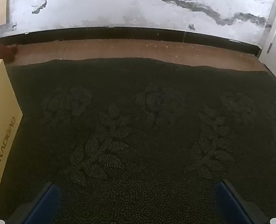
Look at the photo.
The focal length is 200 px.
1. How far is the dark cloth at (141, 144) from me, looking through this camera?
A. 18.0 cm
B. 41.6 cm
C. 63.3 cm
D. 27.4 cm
D
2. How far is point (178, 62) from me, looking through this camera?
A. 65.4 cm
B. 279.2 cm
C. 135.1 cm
C
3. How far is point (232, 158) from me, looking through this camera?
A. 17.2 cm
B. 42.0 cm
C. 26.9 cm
C
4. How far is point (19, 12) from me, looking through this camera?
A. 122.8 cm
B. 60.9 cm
A
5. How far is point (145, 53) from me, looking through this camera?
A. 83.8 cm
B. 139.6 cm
B
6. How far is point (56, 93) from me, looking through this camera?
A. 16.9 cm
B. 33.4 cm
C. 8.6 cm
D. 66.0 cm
B
